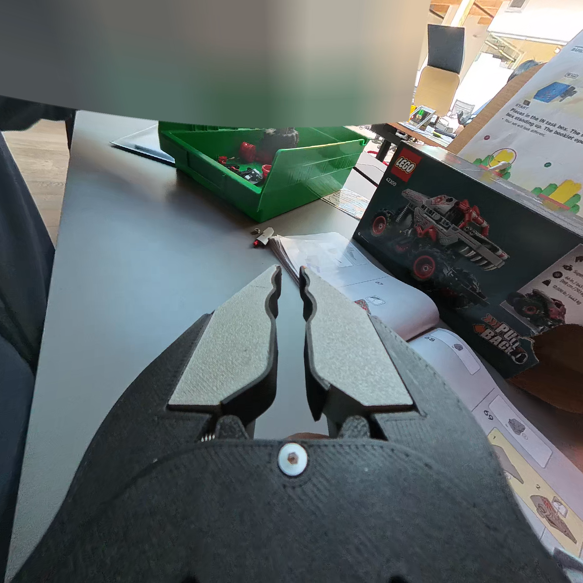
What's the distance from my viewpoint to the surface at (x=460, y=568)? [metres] Roughly 0.04 metres from the viewpoint.
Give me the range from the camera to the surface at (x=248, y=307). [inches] 4 inches.
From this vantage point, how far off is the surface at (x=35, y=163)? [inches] It's about 63 inches away.
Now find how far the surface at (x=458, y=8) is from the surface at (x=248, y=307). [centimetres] I get 804 centimetres.
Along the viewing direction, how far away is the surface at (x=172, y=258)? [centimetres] 26 centimetres.
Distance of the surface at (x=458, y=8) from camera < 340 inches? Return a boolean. true
